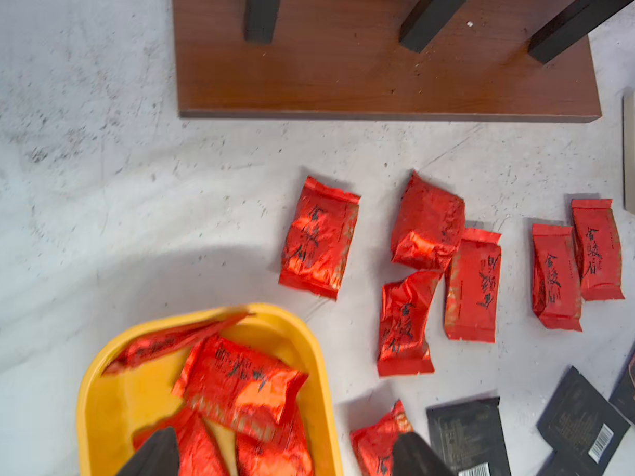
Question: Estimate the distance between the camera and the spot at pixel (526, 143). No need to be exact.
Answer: 42 centimetres

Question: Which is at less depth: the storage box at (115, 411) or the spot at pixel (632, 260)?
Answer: The storage box at (115, 411)

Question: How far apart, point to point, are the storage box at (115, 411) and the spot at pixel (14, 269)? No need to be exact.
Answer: 13 centimetres

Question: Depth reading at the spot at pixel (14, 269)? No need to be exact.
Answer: 26 centimetres

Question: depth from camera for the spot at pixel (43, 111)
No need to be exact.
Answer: 28 centimetres

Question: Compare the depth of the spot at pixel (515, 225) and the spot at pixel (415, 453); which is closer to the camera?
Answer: The spot at pixel (415, 453)

